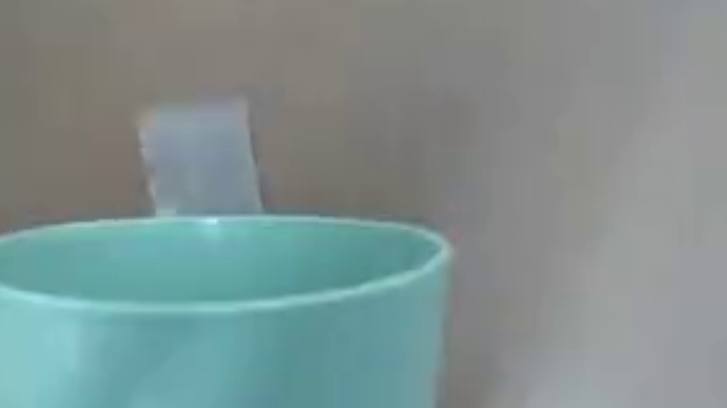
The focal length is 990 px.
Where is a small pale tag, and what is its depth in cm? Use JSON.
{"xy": [197, 159], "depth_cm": 27.1}
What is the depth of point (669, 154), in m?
0.260
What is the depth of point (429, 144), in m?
0.266
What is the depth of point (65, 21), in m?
0.276
